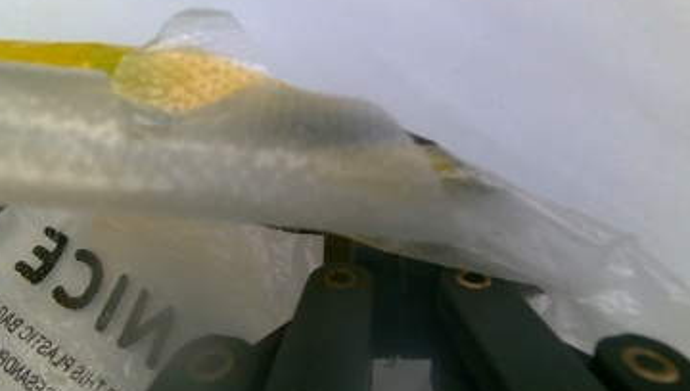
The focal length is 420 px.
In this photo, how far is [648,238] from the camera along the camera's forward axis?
10.3 centimetres

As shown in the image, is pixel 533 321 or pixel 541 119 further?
pixel 541 119

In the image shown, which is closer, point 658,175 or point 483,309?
point 483,309

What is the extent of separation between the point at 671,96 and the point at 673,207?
3.6 cm

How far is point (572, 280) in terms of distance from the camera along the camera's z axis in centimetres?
8.7

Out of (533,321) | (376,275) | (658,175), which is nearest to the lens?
(533,321)

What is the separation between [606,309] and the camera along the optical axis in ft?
0.280

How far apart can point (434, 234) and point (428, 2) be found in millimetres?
87

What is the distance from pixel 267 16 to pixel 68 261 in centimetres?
9.5

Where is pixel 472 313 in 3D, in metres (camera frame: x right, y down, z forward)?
(0.019, 0.018, 0.063)

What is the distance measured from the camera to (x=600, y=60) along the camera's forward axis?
127mm

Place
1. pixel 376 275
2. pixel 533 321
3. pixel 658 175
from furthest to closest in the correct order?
pixel 658 175 > pixel 376 275 > pixel 533 321

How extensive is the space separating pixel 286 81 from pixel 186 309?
0.067 m

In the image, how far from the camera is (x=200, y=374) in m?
0.054

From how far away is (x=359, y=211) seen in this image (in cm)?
9.5

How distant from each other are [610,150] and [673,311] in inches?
1.97

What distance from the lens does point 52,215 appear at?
3.71 inches

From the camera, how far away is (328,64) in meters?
0.131

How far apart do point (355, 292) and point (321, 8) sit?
10.6cm

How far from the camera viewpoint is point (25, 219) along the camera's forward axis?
0.094m

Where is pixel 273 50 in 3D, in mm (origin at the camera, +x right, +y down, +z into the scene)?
(-23, -47, 134)

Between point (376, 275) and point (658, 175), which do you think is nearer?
point (376, 275)

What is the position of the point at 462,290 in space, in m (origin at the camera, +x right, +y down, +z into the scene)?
(0.019, 0.015, 0.069)
